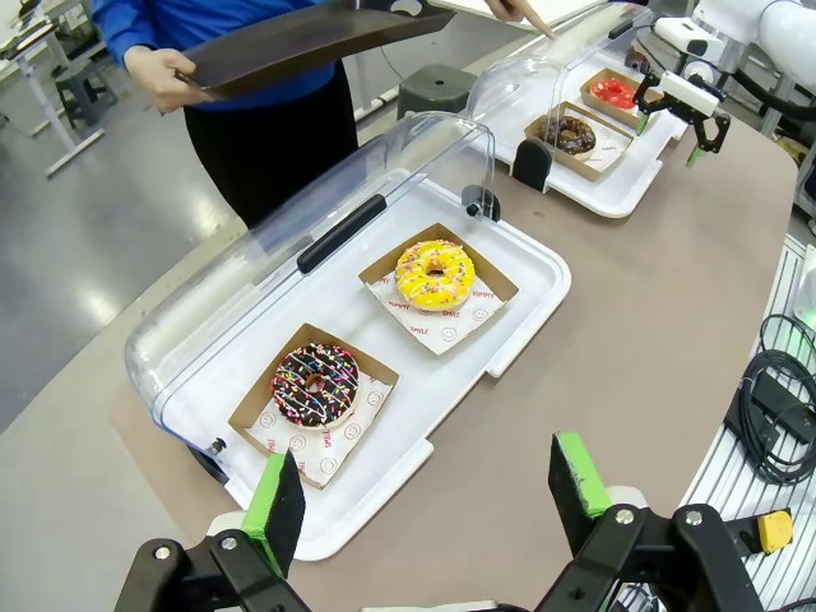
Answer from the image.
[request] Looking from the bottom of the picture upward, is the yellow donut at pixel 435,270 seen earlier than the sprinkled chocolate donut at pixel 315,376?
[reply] No.
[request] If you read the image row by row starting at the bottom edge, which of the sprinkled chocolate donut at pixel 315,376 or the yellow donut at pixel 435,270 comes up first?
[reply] The sprinkled chocolate donut.
